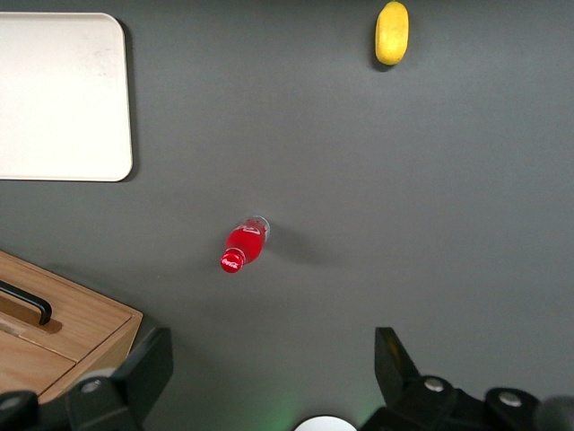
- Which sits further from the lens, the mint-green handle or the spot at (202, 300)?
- This photo doesn't show any mint-green handle.
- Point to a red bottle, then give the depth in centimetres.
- (244, 245), 47.1 cm
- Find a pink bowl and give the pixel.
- There isn't a pink bowl in this view.
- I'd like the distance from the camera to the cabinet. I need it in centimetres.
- It's 54.3 cm away.
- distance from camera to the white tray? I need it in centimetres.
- 58.7 cm from the camera.
